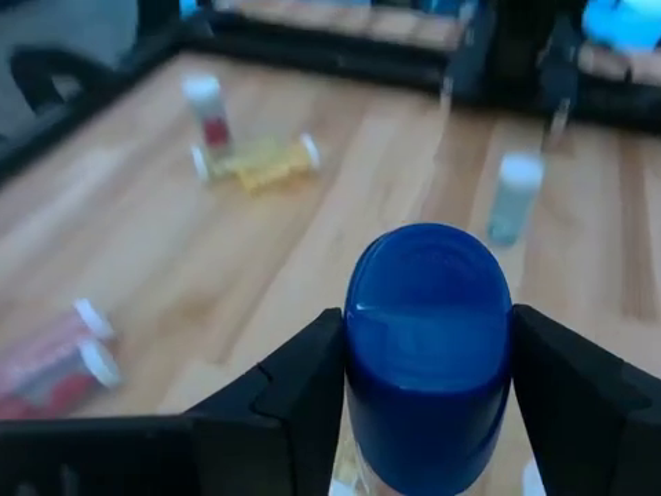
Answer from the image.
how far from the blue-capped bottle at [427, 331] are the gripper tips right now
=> 1.3 centimetres
